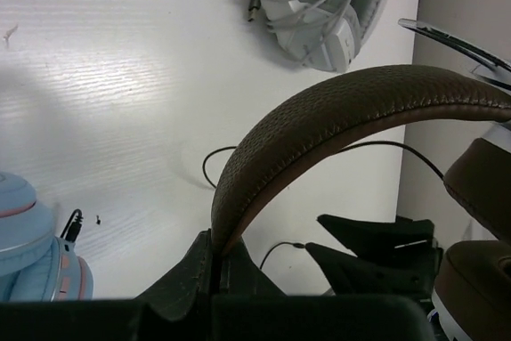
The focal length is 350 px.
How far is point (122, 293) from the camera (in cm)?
35.6
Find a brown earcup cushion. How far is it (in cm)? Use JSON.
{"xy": [477, 286], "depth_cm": 14.9}
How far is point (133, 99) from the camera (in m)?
0.32
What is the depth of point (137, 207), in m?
0.35
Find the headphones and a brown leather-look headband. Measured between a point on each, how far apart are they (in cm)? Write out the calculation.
Headphones: pixel (4, 241), depth ≈ 20.4 cm
Brown leather-look headband: pixel (356, 105), depth ≈ 9.9 cm
Gap across the image ≈ 17.9 cm
Depth gap = 20.4 - 9.9 = 10.5 cm
Distance = √(gap across the image² + depth gap²) = √(17.9² + 10.5²) = 20.8 cm
